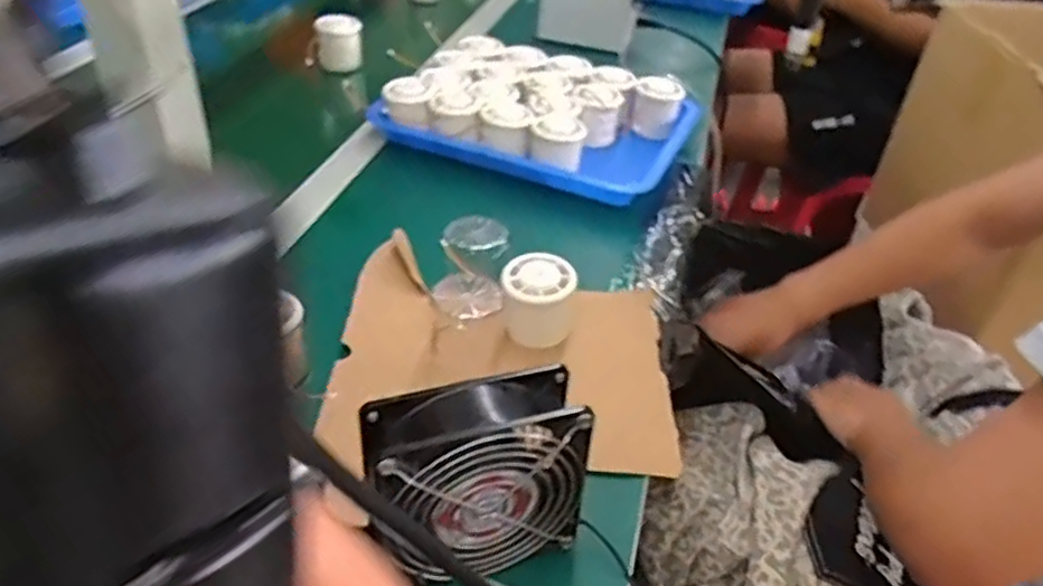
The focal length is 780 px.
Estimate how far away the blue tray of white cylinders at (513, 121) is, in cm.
91.2
